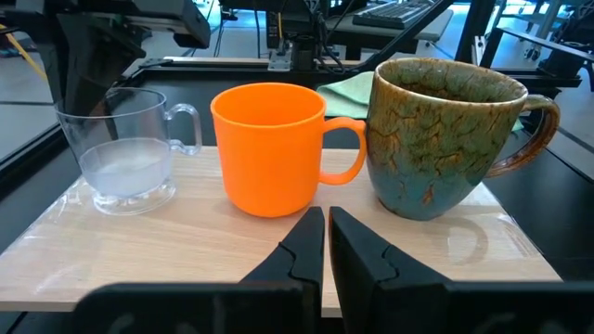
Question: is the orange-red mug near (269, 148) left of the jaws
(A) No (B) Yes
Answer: (B) Yes

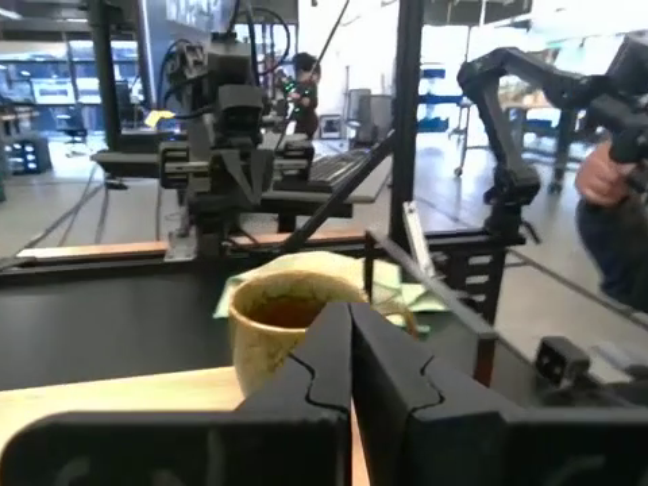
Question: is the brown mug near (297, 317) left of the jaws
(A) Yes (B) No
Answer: (A) Yes

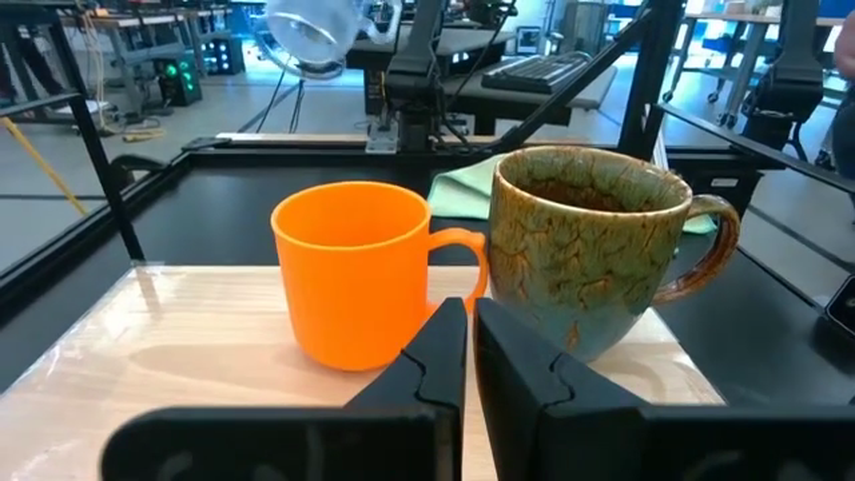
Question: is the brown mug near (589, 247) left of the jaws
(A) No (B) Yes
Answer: (A) No

